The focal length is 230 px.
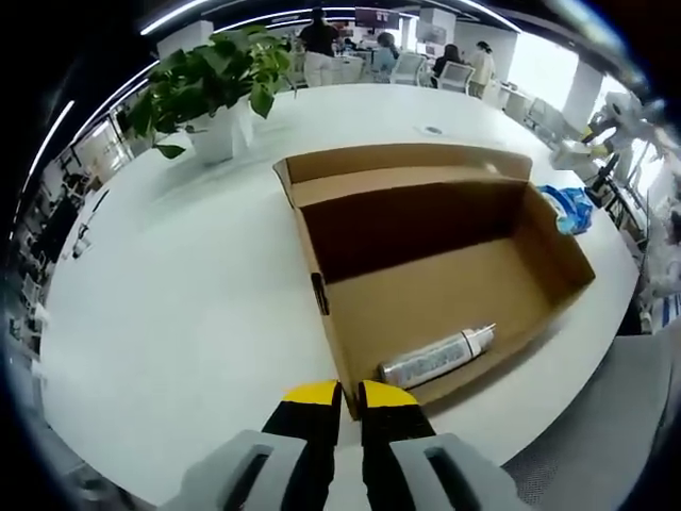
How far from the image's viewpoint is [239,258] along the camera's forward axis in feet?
0.826

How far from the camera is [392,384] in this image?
0.519 ft

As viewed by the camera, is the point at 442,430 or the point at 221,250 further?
the point at 221,250

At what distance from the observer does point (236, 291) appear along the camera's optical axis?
230 mm

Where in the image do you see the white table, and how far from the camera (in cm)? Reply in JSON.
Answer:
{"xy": [181, 298], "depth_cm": 22.5}

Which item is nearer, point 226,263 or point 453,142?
point 226,263

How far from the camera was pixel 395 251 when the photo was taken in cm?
24.0

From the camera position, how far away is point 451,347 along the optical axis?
17.1 centimetres

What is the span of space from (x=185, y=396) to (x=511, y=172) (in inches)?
19.55

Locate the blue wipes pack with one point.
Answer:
(567, 208)

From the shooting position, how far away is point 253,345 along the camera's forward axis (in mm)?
202

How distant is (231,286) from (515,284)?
1.137 feet

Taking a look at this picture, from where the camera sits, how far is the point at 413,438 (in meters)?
0.057

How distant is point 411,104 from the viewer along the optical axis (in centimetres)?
54.2

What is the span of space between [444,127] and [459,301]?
1.646 ft

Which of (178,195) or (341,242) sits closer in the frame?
(341,242)

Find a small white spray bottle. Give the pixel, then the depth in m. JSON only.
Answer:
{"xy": [438, 357], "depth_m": 0.167}

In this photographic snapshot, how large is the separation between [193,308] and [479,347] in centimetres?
30.9

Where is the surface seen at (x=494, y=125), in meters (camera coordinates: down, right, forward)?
(-0.546, 0.510, 0.536)

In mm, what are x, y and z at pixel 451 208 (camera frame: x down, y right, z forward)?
(-74, 106, 212)

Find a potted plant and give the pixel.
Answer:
[213,91]
